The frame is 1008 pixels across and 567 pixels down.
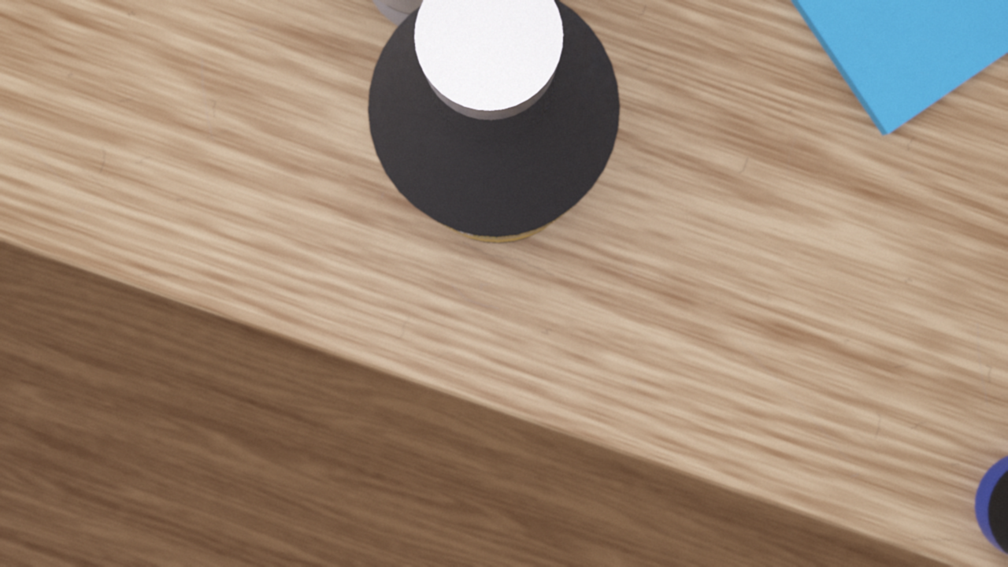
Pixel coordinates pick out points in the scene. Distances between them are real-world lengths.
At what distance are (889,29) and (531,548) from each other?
1043 mm

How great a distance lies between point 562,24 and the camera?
0.33 meters

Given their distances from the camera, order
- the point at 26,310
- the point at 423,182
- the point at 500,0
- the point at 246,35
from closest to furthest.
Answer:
the point at 500,0
the point at 423,182
the point at 246,35
the point at 26,310

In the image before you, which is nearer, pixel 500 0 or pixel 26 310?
pixel 500 0

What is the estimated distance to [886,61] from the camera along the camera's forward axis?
53.0cm

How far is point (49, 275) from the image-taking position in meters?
1.46

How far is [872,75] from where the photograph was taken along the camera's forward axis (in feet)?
1.74

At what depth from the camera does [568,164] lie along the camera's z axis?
13.08 inches

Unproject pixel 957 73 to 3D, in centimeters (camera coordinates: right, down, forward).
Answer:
(20.4, -9.5, 53.0)

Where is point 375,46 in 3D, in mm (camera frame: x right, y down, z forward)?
(-59, -108, 539)

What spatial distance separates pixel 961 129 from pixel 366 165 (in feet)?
0.90

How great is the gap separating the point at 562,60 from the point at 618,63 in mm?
233

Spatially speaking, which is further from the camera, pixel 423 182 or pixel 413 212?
pixel 413 212

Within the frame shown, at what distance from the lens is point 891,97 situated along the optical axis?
0.53 metres

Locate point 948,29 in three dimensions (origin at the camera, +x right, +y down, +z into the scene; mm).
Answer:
(200, -114, 530)

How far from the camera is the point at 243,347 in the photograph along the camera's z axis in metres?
1.46

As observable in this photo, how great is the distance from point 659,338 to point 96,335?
3.556 feet

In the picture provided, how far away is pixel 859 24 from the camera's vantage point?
0.53 m

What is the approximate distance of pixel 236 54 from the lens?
539 millimetres

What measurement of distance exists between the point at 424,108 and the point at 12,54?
31.3cm

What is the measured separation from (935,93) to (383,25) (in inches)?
9.90

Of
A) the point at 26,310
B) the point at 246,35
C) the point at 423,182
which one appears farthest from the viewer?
the point at 26,310
